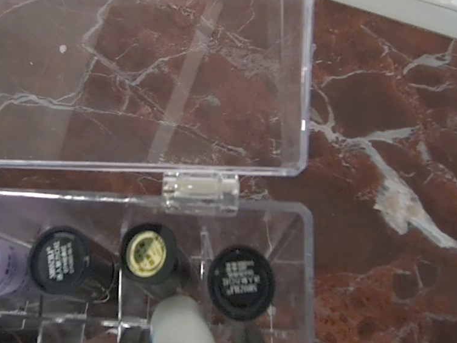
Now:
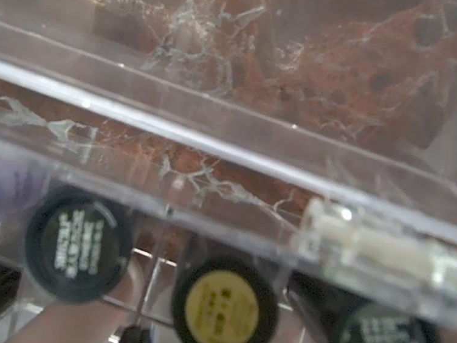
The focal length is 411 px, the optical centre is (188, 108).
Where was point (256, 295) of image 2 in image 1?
moved
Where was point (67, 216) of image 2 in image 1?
moved
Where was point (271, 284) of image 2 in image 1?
on the gripper
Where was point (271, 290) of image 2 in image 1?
on the gripper
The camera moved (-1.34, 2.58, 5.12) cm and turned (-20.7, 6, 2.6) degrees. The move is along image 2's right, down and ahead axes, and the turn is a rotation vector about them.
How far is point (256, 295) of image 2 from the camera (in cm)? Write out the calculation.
Same point in image 1: it moved, so can't triangulate
Estimated depth ≈ 6.9 cm
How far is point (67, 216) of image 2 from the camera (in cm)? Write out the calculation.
Same point in image 1: it moved, so can't triangulate
Estimated depth ≈ 7.7 cm
